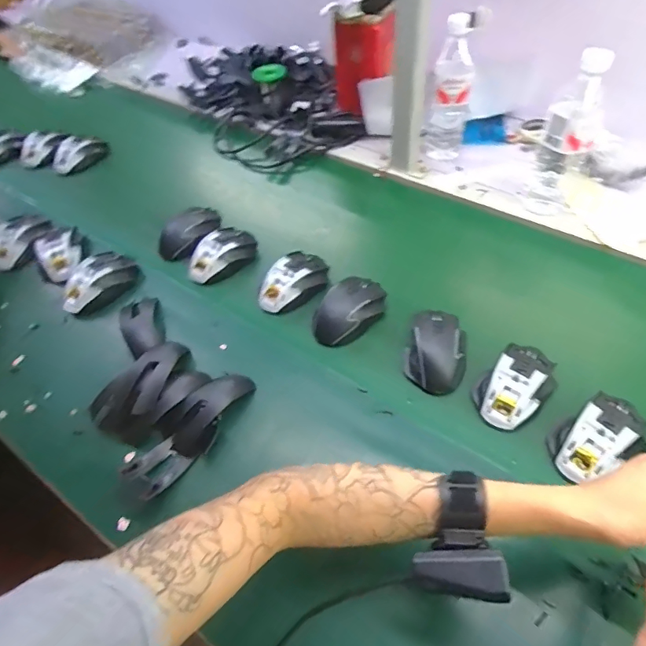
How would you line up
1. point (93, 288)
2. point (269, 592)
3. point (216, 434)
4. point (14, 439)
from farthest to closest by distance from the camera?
1. point (93, 288)
2. point (14, 439)
3. point (216, 434)
4. point (269, 592)

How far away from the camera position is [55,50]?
1177mm

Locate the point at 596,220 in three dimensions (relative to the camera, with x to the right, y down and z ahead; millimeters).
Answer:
(424, -159, 735)

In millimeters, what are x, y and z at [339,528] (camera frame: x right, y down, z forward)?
(13, 168, 388)

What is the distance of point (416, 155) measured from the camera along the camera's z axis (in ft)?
2.728

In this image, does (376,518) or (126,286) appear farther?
(126,286)

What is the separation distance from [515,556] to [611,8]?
82.9 cm

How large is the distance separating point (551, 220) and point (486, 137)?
0.279 meters

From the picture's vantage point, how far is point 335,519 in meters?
0.385

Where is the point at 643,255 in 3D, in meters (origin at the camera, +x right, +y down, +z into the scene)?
(0.461, -0.097, 0.685)

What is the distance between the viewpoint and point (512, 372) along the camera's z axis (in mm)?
550

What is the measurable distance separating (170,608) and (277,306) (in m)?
0.440

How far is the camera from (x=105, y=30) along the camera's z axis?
112.7 centimetres

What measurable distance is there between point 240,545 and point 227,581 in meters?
0.023

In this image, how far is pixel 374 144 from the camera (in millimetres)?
916

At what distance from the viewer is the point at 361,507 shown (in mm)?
384

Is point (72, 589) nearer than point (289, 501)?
Yes

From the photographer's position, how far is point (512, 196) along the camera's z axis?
0.792 m

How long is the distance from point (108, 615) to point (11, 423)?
0.462 metres

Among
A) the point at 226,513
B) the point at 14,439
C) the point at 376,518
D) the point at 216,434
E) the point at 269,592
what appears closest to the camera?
the point at 226,513

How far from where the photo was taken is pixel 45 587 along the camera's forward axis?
24.1cm

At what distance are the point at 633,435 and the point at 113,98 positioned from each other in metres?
1.311

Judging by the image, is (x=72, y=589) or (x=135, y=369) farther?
(x=135, y=369)
